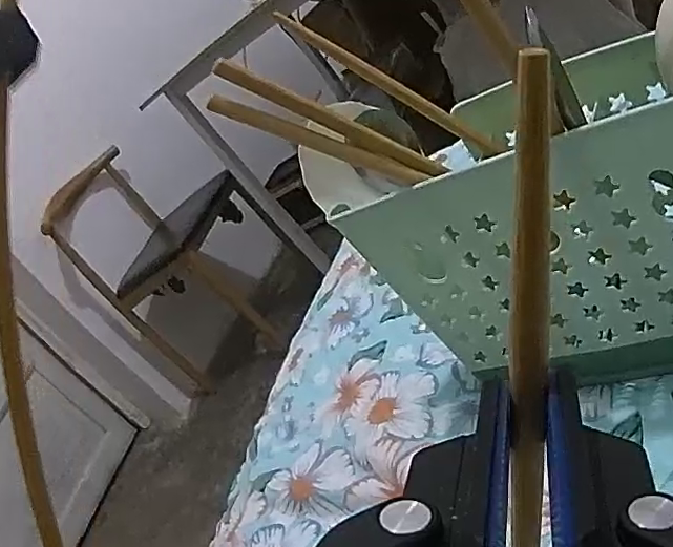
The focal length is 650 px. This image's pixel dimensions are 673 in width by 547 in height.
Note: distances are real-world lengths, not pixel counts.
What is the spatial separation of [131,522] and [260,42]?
5.179ft

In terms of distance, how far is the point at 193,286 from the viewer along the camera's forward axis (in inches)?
81.59

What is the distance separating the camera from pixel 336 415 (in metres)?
0.42

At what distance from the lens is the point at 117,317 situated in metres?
1.88

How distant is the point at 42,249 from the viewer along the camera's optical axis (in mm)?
1758

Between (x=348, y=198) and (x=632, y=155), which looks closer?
(x=632, y=155)

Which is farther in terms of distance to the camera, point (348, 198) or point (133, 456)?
point (133, 456)

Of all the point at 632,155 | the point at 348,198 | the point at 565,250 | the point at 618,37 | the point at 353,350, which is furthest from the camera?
the point at 618,37

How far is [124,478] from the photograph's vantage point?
6.357 ft

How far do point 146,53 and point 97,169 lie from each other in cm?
51.6

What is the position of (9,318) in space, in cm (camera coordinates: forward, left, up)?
(17.5, 9.9, -1.4)

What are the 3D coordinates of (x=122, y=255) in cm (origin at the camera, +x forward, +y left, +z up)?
(192.7, 67.0, 4.6)

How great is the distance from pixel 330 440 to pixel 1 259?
0.27 meters

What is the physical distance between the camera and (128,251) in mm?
1940

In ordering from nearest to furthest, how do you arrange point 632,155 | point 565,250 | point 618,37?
point 632,155 → point 565,250 → point 618,37

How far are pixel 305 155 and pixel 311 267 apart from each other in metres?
1.74

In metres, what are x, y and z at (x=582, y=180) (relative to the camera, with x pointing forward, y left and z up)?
(0.225, -0.090, 0.035)

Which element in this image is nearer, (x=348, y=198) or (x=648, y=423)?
(x=648, y=423)

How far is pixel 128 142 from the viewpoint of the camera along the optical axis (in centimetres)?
203.1

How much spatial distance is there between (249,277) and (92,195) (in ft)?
2.10

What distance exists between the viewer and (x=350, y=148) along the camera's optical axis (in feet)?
0.86

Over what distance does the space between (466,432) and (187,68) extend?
1240 millimetres

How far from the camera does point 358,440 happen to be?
37.4 cm
